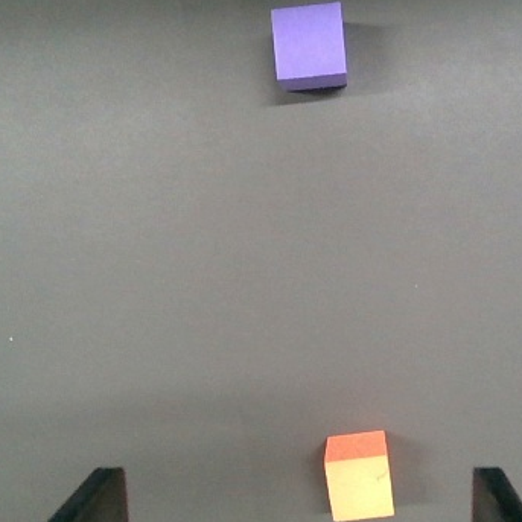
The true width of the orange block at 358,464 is 5.8 centimetres.
